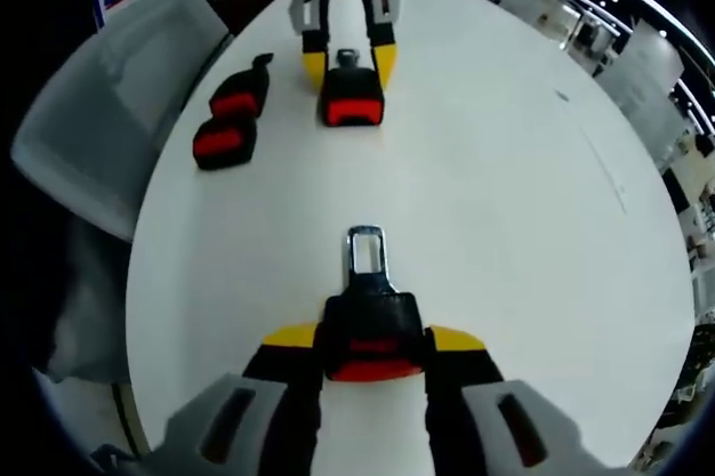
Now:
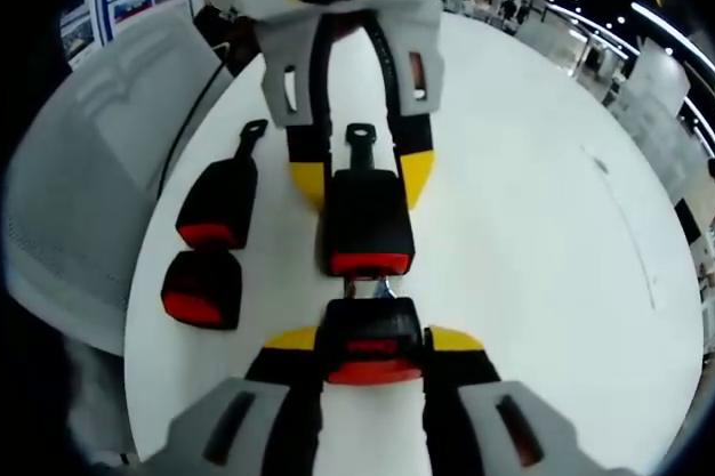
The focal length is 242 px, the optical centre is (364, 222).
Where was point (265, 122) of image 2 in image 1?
[271, 54]
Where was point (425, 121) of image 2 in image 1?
[389, 26]
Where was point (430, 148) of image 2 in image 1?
[393, 42]
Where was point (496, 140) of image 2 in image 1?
[459, 64]
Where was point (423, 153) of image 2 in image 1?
[389, 46]
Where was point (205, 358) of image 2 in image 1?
[218, 195]
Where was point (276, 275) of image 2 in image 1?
[285, 129]
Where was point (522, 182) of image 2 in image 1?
[480, 89]
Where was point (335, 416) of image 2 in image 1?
[328, 221]
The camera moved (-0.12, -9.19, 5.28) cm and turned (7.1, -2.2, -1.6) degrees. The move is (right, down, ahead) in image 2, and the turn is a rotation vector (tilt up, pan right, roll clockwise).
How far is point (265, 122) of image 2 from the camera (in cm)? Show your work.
Same point in image 1: (271, 54)
Lens distortion: too large to triangulate
Depth ≈ 23.0 cm
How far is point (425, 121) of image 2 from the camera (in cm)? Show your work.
Same point in image 1: (389, 26)
Lens distortion: too large to triangulate
Depth ≈ 12.2 cm
